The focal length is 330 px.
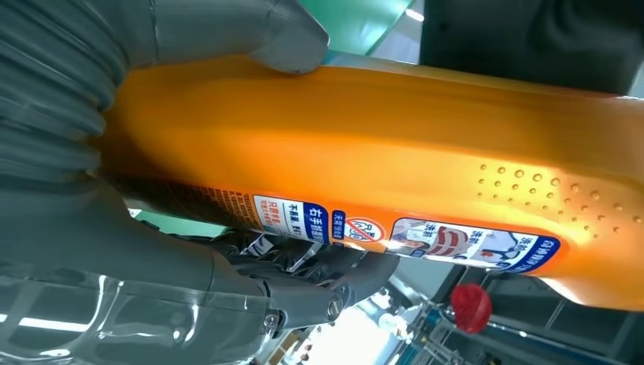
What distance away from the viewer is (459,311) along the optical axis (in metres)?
1.524
